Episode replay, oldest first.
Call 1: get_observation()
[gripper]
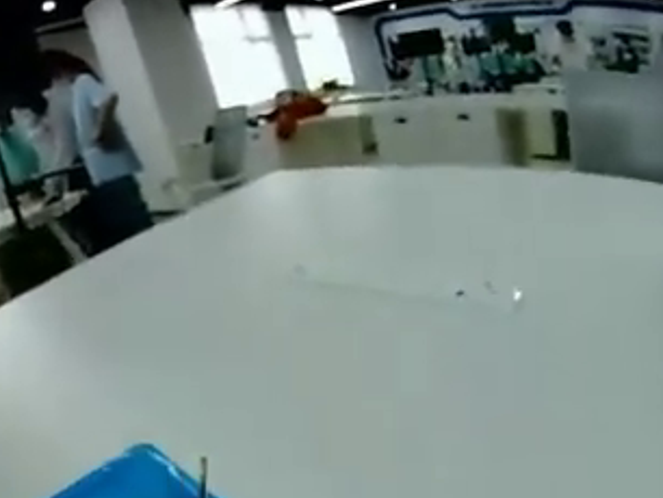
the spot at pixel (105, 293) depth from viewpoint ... 59.1 cm.
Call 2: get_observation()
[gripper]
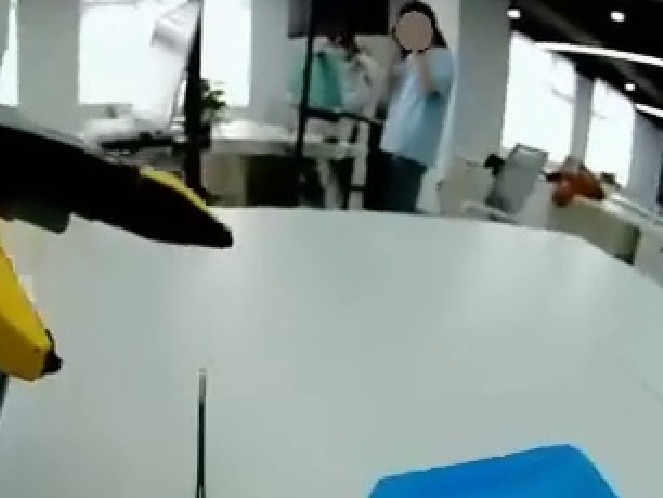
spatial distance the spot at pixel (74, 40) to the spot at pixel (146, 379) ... 394.1 cm.
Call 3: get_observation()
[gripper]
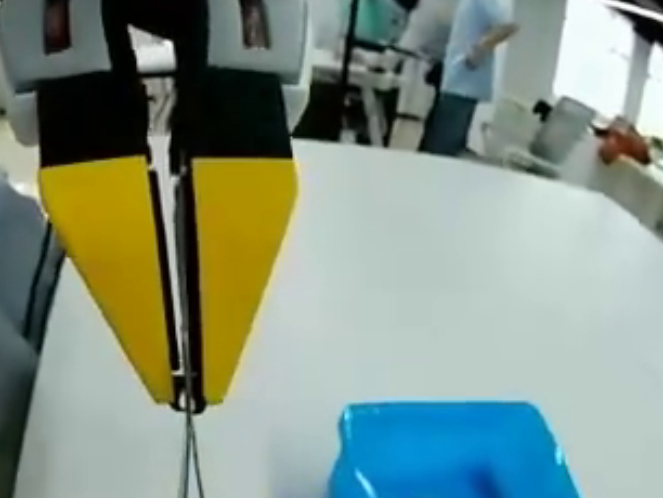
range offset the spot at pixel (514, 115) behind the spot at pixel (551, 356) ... 276.4 cm.
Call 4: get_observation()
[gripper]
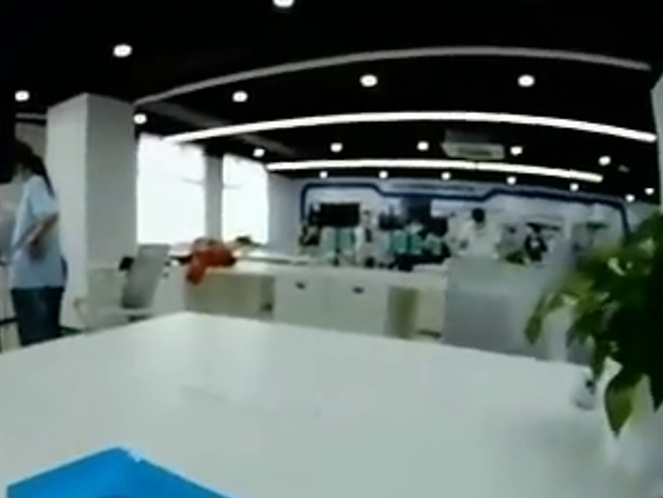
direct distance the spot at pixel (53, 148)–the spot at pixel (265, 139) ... 246.1 cm.
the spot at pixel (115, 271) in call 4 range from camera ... 322.8 cm.
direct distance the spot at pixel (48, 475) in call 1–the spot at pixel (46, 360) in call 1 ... 20.7 cm.
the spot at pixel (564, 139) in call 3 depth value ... 186.3 cm.
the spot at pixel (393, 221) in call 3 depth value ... 52.6 cm.
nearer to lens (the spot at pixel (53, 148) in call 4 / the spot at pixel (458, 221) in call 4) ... The spot at pixel (53, 148) in call 4.
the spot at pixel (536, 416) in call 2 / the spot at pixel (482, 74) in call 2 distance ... 382.0 cm.
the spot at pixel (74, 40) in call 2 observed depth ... 313.7 cm.
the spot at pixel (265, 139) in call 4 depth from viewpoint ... 532.4 cm.
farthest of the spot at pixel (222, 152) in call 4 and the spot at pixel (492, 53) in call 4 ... The spot at pixel (222, 152) in call 4.
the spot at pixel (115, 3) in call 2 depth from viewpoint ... 319.4 cm.
